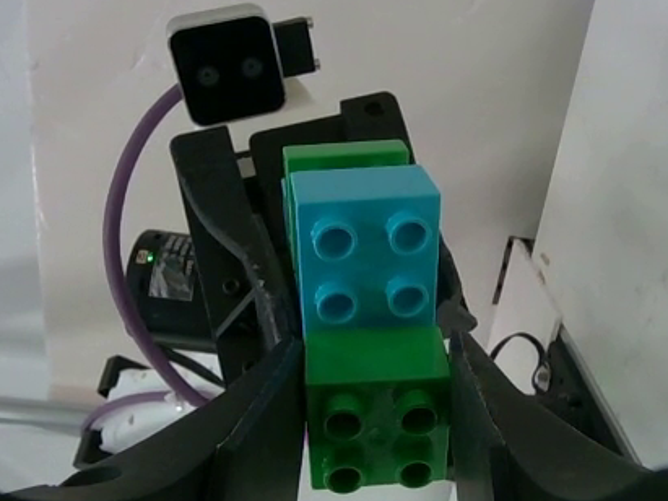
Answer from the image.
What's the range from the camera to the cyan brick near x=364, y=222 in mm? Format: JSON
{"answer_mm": 136}
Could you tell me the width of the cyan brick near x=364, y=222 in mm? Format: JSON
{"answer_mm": 30}
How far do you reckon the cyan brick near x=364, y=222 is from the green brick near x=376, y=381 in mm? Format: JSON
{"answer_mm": 33}
